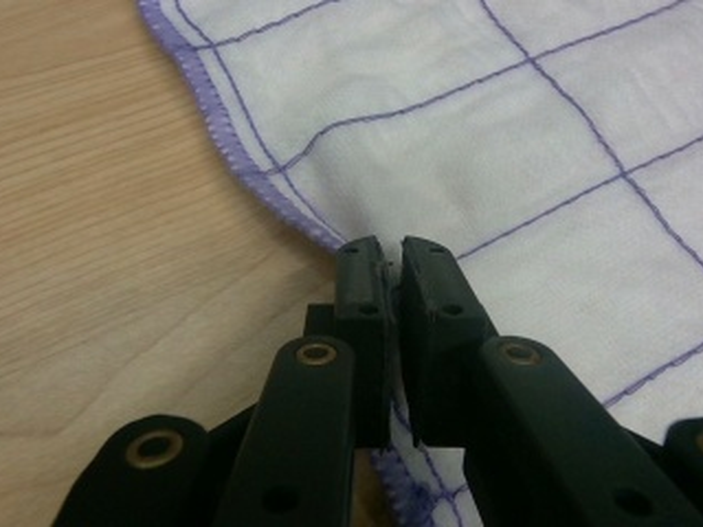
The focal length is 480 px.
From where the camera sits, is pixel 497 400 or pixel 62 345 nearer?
pixel 497 400

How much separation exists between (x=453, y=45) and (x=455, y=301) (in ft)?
0.345

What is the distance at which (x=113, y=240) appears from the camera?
117 millimetres

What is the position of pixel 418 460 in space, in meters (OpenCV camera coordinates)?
(0.012, 0.036, 0.088)

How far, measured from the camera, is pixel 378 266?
90 mm

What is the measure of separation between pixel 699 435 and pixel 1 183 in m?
0.154

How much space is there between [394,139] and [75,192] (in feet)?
0.281

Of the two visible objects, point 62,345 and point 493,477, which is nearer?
point 493,477

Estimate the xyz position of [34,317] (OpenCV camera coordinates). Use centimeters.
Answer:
(-7.3, 1.2, 10.8)

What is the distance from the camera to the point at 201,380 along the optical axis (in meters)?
0.105

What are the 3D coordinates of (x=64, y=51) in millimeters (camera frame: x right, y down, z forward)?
(-86, -64, 141)

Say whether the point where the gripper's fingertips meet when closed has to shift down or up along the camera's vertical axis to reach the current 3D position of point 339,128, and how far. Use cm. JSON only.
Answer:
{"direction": "up", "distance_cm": 4.5}

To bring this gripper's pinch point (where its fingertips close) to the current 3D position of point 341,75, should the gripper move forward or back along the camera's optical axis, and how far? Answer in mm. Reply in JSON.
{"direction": "forward", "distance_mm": 28}

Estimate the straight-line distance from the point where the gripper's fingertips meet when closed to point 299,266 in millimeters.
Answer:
22

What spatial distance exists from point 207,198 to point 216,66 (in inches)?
1.79

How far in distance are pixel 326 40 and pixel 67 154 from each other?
8.2 cm

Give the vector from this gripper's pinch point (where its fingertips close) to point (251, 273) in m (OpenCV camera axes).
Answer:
(-0.032, -0.005, 0.002)

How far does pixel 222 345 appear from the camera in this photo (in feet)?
0.355

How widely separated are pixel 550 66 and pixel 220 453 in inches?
5.71

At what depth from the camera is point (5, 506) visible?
0.093 meters

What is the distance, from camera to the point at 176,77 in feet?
0.455

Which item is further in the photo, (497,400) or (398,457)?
(398,457)

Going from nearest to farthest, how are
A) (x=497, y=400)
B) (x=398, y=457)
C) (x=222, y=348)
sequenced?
(x=497, y=400) → (x=398, y=457) → (x=222, y=348)

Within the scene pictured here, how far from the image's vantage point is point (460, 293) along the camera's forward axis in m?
0.080

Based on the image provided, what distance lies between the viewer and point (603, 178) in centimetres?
13.2

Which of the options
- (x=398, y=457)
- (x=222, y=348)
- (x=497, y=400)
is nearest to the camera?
(x=497, y=400)

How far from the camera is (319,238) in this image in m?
0.111
